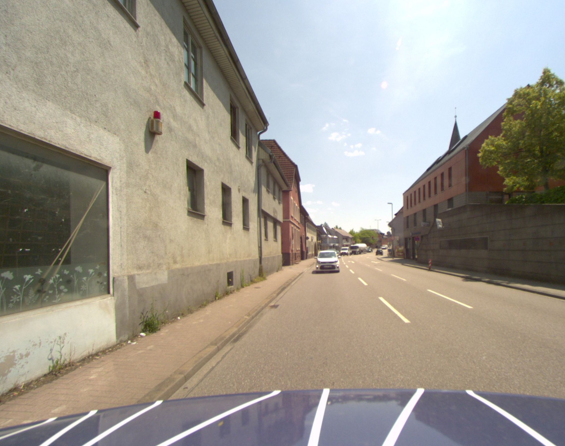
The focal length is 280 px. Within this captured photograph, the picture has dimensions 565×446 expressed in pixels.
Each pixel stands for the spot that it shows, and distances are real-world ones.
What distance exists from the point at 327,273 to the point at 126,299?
15.4 m

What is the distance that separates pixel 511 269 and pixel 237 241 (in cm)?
1278

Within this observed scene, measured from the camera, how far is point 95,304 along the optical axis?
4199 millimetres

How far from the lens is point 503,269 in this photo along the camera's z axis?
12.3m

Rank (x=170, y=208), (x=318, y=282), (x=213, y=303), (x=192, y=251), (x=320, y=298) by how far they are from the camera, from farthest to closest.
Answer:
(x=318, y=282) → (x=320, y=298) → (x=213, y=303) → (x=192, y=251) → (x=170, y=208)

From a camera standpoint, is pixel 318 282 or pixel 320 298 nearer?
pixel 320 298

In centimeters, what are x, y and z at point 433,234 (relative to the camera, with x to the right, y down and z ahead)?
(1292, 95, 2200)

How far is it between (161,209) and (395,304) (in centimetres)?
646

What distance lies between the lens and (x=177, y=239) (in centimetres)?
636

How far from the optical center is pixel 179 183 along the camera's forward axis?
6.57m

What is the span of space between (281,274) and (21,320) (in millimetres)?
14173

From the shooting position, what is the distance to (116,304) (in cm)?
448

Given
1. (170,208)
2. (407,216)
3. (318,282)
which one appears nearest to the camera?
(170,208)

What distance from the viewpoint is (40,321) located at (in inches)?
137

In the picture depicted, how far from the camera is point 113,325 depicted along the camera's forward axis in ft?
14.4

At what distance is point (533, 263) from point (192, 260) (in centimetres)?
1333

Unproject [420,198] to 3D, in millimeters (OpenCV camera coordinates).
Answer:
(16896, -2986, 32112)

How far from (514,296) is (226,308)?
9.50 meters

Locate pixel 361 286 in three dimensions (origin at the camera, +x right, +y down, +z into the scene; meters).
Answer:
(3.55, 2.82, 11.83)

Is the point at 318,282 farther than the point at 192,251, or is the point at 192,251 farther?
the point at 318,282

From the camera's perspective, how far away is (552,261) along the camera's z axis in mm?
9296

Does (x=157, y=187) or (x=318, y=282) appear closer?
(x=157, y=187)

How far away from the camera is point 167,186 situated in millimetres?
6140
